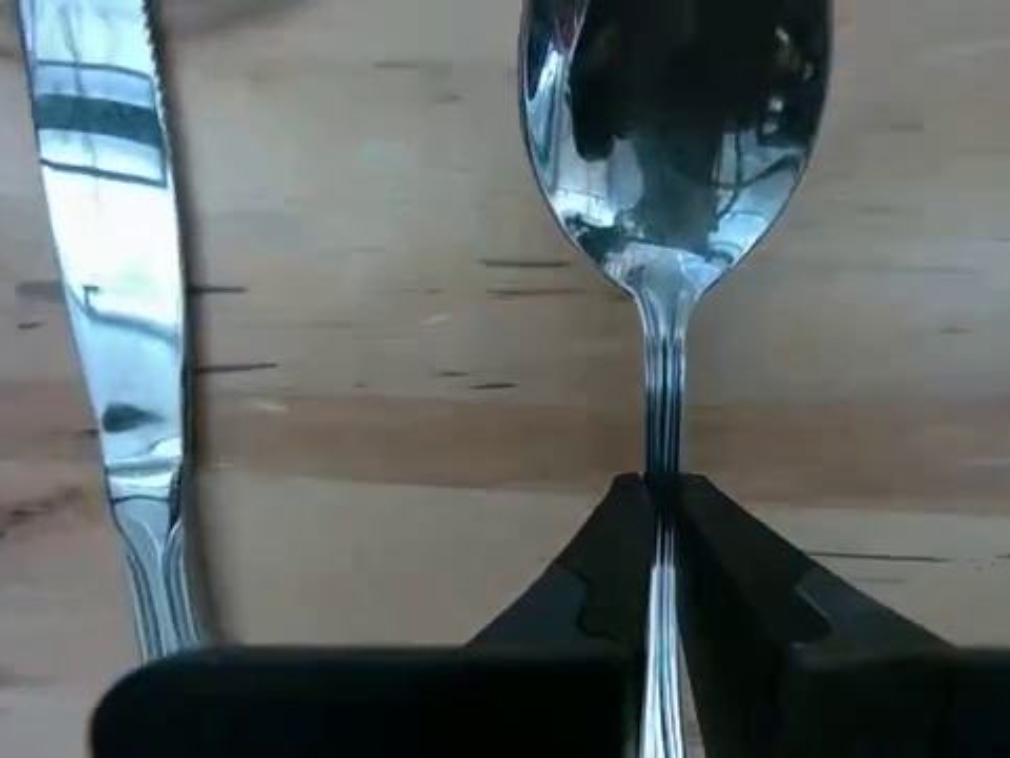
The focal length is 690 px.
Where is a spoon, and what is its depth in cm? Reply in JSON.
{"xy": [674, 127], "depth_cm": 8.9}
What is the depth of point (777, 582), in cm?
6.9
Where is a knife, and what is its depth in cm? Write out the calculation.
Location: (108, 316)
Opposite edges: (72, 332), (184, 314)
Apparent size = √((184 - 72)² + (332 - 314)²) = 113 px
Physical size ≈ 1.9 cm
Depth = focal length × physical size / apparent size = 690 × 1.9 / 113 = 11.6 cm
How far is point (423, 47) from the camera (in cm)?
10.8
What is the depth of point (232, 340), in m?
0.114
